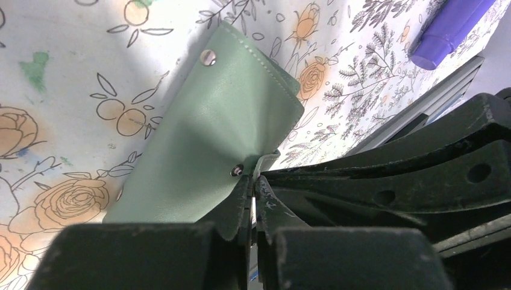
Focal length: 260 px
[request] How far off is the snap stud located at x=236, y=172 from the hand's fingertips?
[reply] 1.2 cm
